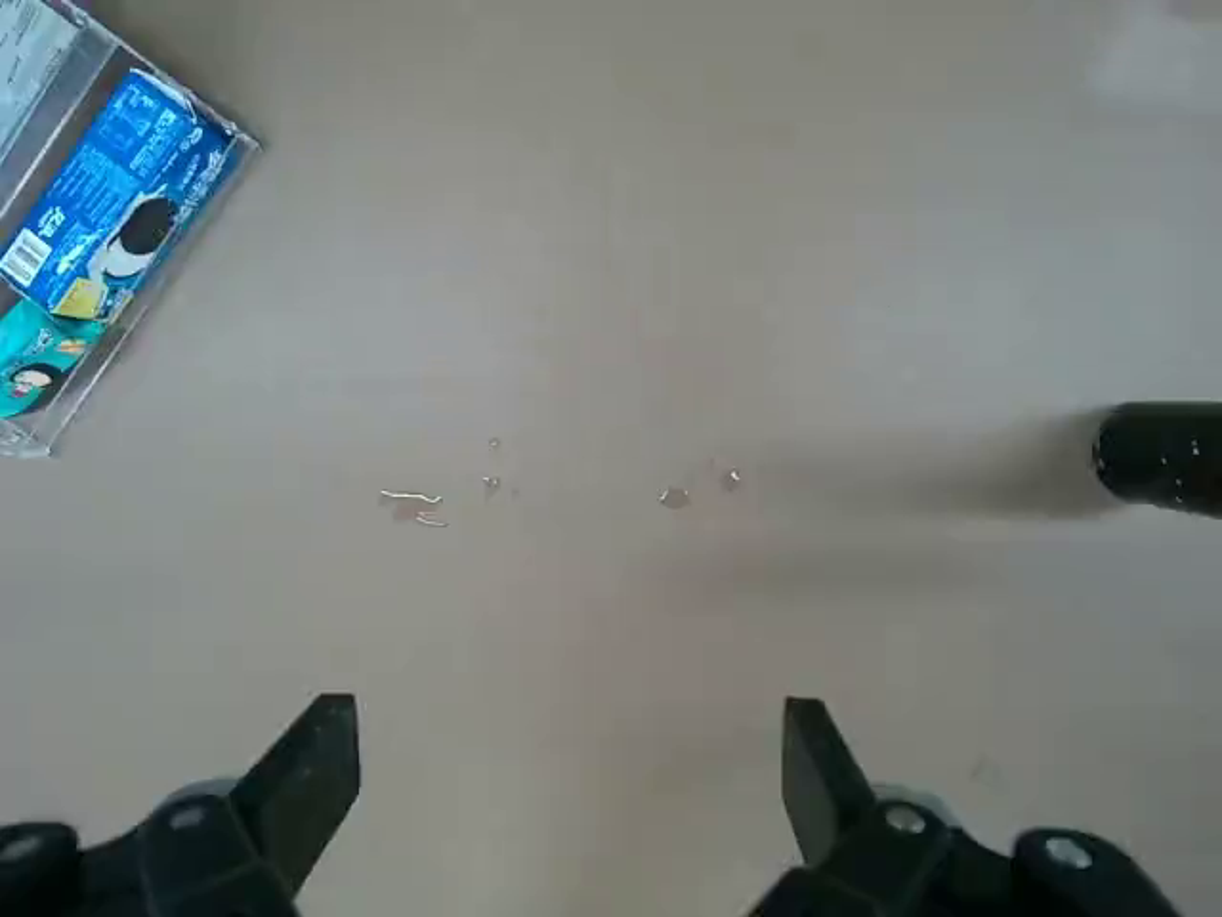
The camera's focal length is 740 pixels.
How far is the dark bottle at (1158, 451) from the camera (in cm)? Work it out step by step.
Physical size ≈ 8.1 cm
Edge pixels: (1158, 404), (1158, 505)
Size in the image = 505 - 404 = 101 px
Depth = focal length * physical size / size in the image = 740 * 8.1 / 101 = 59.3 cm
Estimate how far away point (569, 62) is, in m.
0.587
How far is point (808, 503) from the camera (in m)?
0.626
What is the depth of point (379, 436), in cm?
61.2
